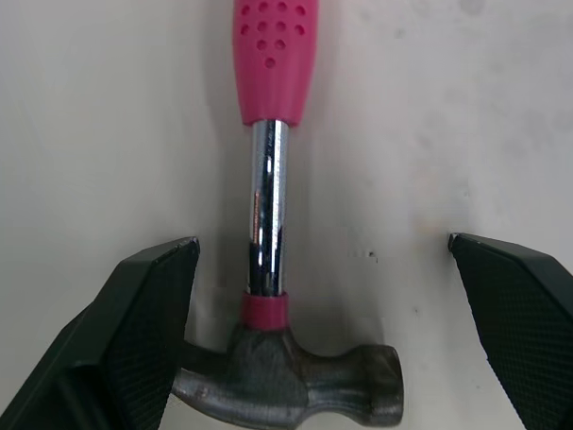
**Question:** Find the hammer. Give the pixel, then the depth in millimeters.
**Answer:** (269, 202), 94 millimetres

